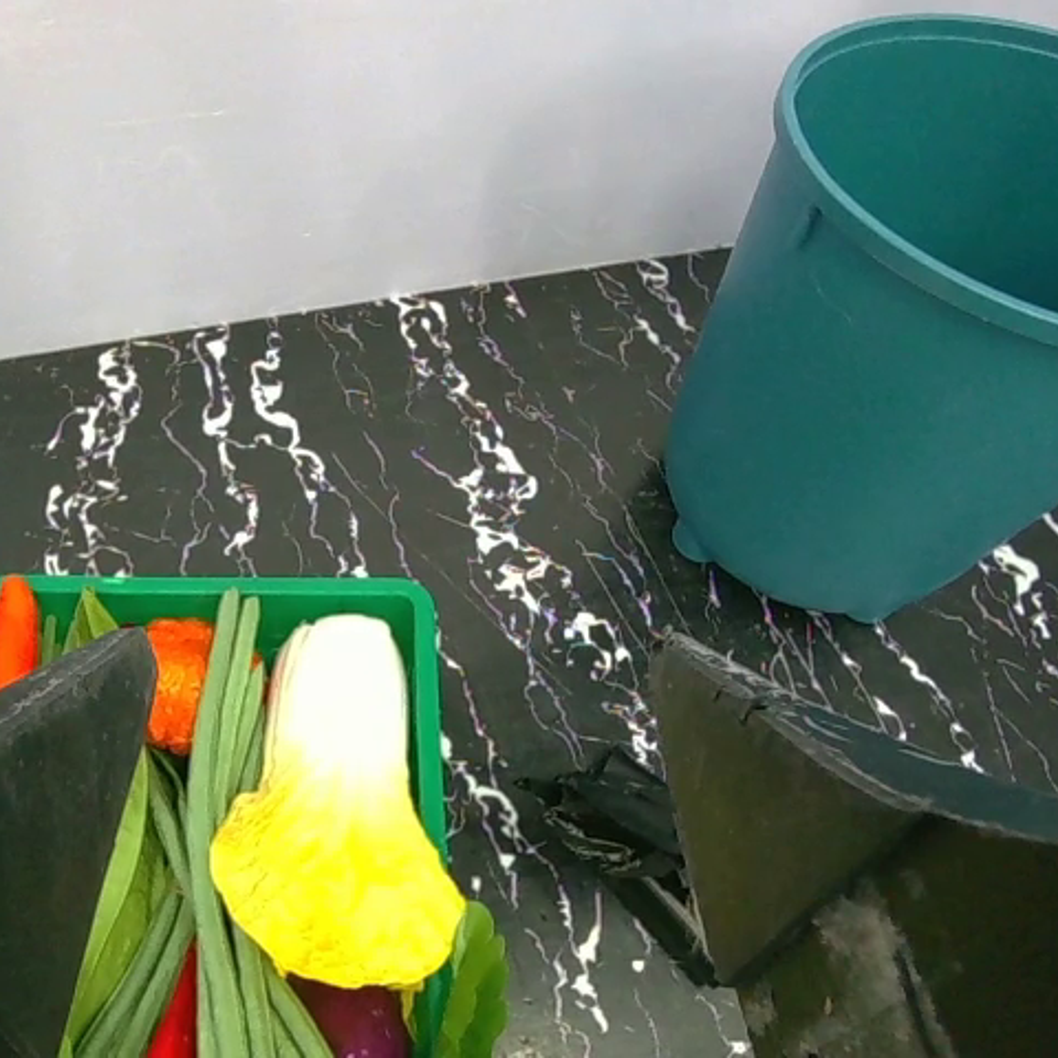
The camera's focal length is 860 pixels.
If the gripper is at the image centre, which way, right or left, must it move in the image to get away from the teal trash bin near (895, 395)?
left
If you pull the yellow-white vegetable near (327, 869) toward the centre of the photo, on which side of it are you, left or right?
right
Which half of the photo could you skip when looking for the part of the teal trash bin near (895, 395), right or left?
left
Would pulling the yellow-white vegetable near (327, 869) to the left bring it closer to the centre of the photo?
no
